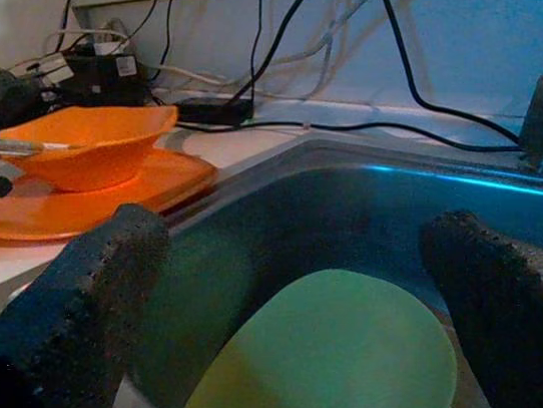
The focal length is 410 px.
> Tell me how far into the scene the spot at pixel <460, 40> sits, measured from the camera.
17.4 inches
> I'd like the distance from the camera to the spot at pixel <33, 172>.
14.9 inches
> Quick one: depth of the spot at pixel <173, 200>?
14.2 inches
> Which of these two is further from the camera: the spot at pixel <241, 380>, the spot at pixel <528, 378>?
the spot at pixel <241, 380>
